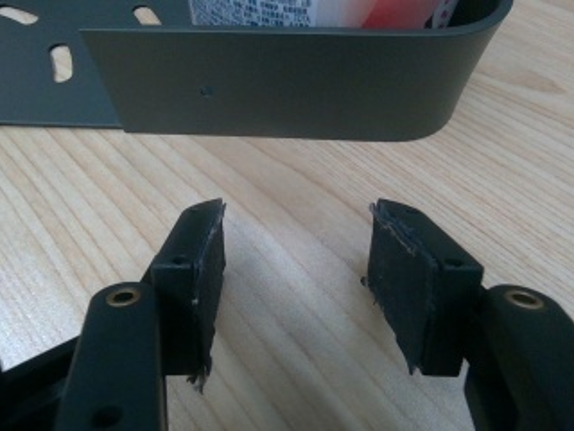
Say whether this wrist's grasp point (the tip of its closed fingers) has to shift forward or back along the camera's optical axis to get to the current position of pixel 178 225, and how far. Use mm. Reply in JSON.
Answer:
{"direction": "back", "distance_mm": 31}

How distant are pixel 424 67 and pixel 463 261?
6.9cm

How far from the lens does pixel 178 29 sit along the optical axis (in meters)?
0.10

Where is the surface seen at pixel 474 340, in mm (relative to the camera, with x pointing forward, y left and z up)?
(65, -30, -20)

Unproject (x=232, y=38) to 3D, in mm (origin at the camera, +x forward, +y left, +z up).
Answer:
(103, 15, 47)

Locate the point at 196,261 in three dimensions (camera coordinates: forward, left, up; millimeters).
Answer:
(70, 17, -8)

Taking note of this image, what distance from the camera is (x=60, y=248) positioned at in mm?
112

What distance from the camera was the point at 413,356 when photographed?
0.07m

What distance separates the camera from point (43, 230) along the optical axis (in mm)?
114

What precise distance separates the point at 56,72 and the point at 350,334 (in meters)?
0.15

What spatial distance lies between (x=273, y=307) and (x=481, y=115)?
103 mm

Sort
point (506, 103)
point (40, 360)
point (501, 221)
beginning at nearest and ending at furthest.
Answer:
point (40, 360)
point (501, 221)
point (506, 103)

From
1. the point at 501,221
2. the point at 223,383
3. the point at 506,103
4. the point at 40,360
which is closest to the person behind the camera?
the point at 40,360

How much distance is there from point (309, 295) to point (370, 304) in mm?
17

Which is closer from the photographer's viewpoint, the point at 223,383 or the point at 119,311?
the point at 119,311

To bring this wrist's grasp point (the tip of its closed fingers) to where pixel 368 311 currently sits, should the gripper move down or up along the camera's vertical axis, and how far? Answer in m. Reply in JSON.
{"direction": "down", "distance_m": 0.019}

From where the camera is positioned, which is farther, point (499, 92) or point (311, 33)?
point (499, 92)

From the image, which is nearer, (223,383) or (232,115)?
(223,383)

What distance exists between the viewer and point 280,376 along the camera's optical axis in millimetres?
97

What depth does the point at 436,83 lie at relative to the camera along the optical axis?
11.9 centimetres

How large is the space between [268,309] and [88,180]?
7.3 centimetres

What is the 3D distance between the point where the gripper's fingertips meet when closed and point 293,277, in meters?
0.01

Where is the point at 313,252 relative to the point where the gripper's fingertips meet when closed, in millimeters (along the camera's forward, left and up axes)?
(2, -7, -4)

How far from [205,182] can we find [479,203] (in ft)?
0.28

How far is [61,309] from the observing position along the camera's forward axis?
0.10 meters

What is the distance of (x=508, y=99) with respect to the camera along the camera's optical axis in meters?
0.15

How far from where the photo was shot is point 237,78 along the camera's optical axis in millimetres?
114
